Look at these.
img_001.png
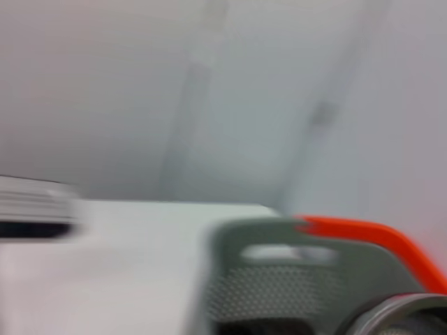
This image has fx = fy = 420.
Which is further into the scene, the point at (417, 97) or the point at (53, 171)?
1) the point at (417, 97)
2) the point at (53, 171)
2
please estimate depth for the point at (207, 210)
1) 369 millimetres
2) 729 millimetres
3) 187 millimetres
2
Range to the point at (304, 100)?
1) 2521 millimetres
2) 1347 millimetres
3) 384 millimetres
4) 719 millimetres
4
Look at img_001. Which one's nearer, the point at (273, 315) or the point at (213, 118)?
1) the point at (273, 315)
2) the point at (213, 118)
1
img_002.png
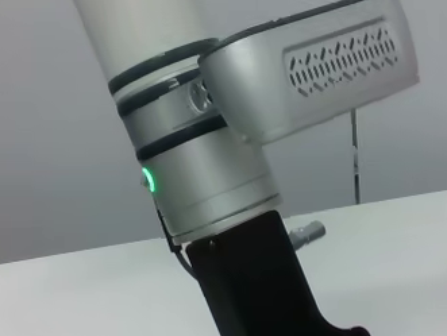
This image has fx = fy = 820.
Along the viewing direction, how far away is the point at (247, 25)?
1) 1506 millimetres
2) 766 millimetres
2
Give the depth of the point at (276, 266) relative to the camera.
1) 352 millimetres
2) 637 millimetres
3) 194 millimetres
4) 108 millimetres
1
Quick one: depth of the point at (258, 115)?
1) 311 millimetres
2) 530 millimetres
1
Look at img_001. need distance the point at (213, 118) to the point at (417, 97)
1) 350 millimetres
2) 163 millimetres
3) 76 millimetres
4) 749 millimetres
1
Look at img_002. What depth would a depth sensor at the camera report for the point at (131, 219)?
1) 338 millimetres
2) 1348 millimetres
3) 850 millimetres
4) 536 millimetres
3
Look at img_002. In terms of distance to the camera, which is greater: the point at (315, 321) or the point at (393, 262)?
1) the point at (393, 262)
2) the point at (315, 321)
1
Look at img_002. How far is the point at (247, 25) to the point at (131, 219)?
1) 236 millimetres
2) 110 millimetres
1
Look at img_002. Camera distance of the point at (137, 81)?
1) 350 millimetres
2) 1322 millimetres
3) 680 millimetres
1
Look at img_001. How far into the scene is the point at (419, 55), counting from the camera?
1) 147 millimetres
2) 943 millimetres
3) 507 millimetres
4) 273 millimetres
3
